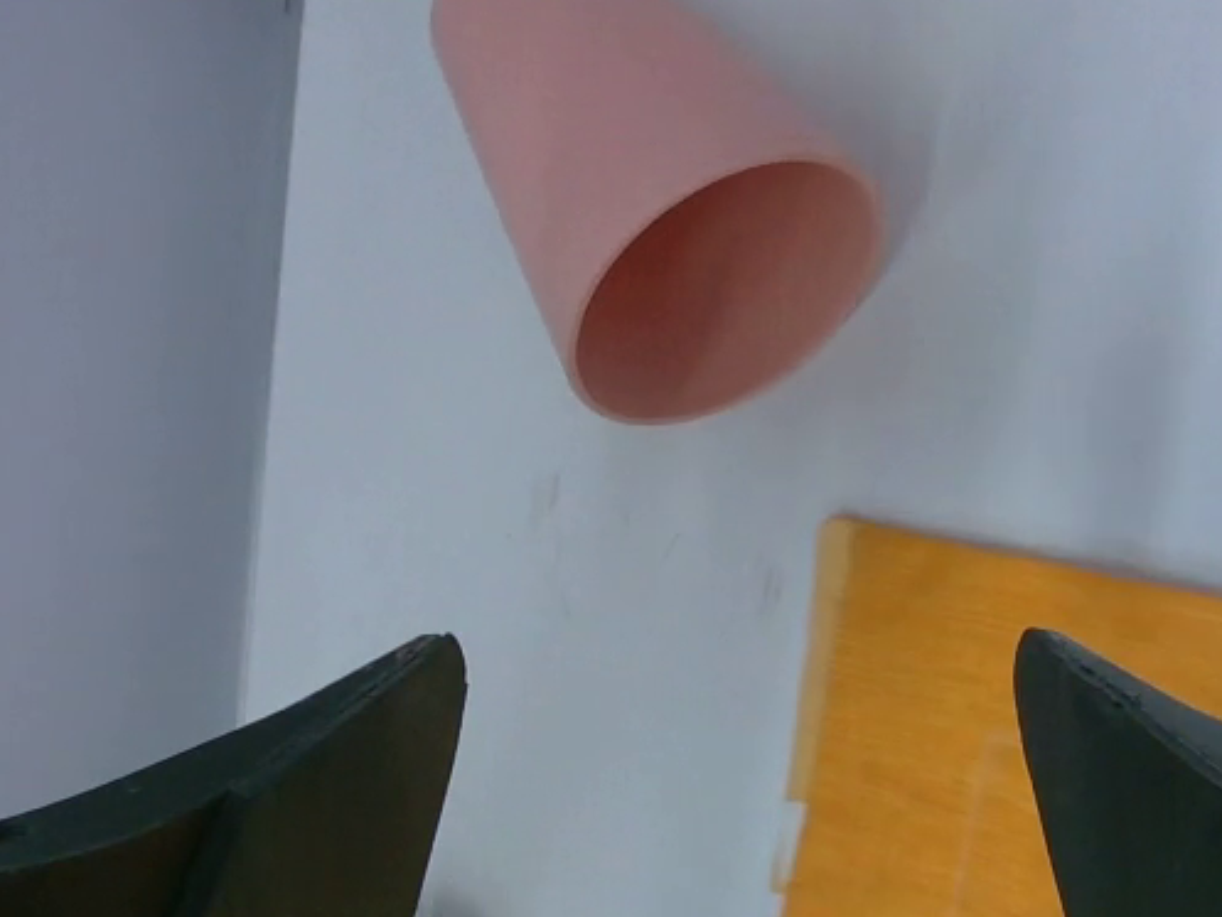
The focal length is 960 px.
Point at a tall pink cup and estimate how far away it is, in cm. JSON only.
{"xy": [694, 227], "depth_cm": 28.0}
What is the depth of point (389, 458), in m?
0.37
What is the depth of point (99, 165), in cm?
40.1
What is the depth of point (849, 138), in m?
0.26
